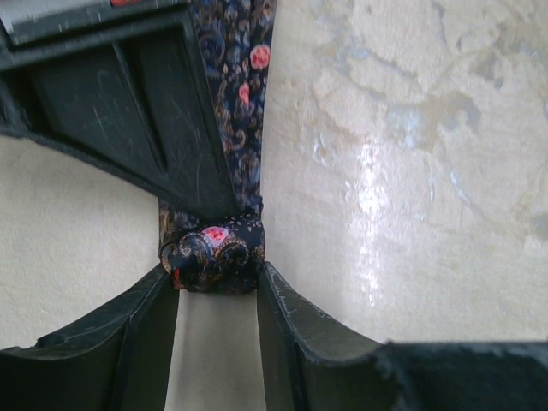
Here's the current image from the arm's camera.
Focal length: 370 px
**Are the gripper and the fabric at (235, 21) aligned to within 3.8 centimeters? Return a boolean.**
False

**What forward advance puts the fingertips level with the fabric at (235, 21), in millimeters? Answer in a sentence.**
The axial distance from the jaws to the fabric at (235, 21) is 91 millimeters.

